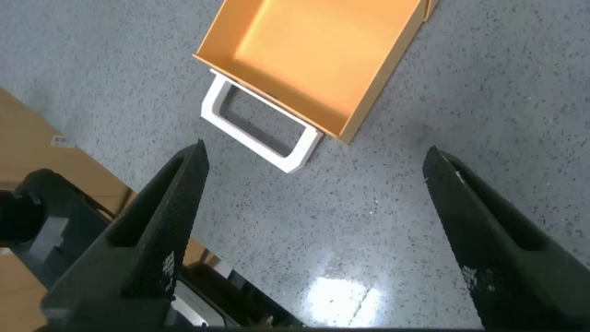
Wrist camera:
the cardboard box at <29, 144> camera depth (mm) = 970
